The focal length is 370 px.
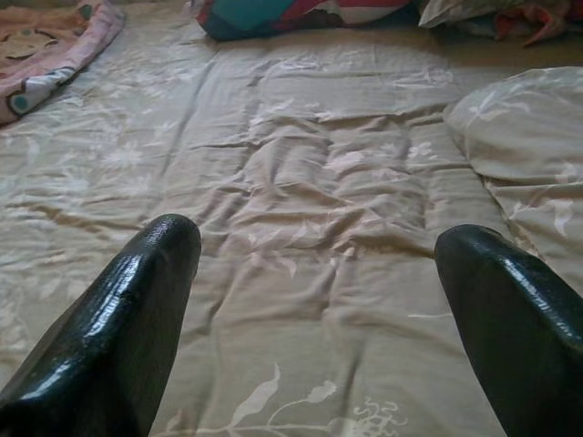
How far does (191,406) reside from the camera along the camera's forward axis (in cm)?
35.8

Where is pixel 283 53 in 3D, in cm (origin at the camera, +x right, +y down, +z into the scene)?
(-2.0, -42.4, 93.2)

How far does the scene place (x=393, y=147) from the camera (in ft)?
2.107

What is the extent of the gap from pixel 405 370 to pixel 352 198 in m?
0.265

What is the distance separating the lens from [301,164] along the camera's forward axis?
2.050ft

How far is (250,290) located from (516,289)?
0.399 meters

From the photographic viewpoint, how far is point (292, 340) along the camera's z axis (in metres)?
0.398

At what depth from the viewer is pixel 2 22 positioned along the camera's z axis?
1177mm

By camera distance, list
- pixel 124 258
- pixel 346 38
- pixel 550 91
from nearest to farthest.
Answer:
1. pixel 124 258
2. pixel 550 91
3. pixel 346 38

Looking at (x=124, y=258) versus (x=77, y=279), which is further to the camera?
(x=77, y=279)

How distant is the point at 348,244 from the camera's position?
48.7 centimetres

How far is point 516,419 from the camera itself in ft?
0.232

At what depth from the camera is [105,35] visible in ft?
3.443

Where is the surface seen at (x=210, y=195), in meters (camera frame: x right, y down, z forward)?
(-0.129, -0.037, 0.584)

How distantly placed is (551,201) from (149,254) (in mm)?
460

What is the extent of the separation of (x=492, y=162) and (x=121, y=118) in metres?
0.716

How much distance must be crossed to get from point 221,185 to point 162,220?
0.516 m

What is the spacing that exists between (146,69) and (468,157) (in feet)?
2.645

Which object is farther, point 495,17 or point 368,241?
point 495,17

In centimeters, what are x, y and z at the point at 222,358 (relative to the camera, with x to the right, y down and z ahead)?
(-7.4, 15.0, 39.1)

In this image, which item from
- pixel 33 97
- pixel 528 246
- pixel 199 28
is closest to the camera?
pixel 528 246

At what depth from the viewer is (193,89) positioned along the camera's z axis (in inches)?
33.17

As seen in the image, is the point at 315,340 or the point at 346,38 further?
the point at 346,38
